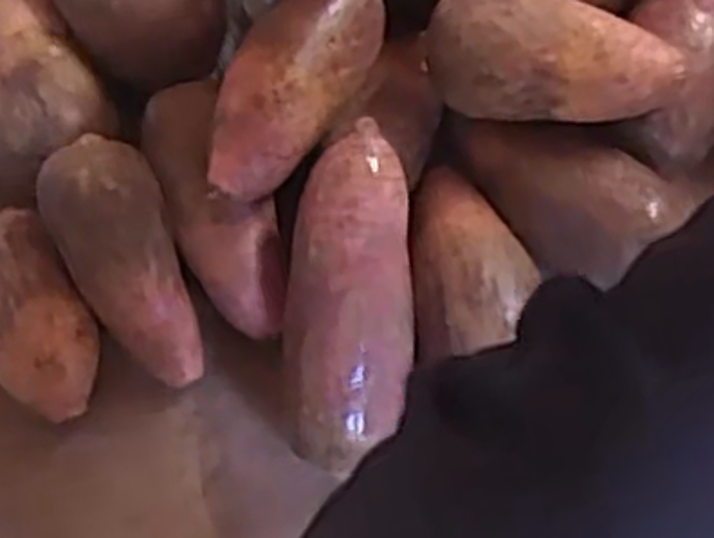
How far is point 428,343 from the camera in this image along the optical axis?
60.2 centimetres

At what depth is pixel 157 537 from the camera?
634 millimetres

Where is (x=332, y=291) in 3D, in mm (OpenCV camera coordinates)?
(-13, 11, 582)

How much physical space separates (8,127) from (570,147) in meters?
0.322

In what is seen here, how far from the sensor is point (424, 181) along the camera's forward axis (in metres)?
0.652

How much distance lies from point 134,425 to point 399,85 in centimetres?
25.4

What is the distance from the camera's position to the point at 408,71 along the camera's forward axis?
0.659 metres

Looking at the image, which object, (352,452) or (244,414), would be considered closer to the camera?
(352,452)

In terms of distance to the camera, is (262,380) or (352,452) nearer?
(352,452)

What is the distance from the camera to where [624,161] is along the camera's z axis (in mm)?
612

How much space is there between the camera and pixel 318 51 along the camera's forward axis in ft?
1.982

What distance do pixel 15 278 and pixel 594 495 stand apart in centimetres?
48.2

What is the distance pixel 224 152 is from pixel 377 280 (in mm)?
106

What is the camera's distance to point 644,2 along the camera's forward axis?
2.213 feet

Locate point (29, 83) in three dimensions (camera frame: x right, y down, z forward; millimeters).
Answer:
(-193, -109, 637)

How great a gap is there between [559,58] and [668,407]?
1.376ft

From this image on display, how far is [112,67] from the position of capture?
2.193 ft

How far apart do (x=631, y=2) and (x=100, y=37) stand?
326 mm

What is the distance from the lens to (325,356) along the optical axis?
22.99 inches

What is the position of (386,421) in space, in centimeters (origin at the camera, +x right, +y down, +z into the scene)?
(1.5, 7.9, 59.0)
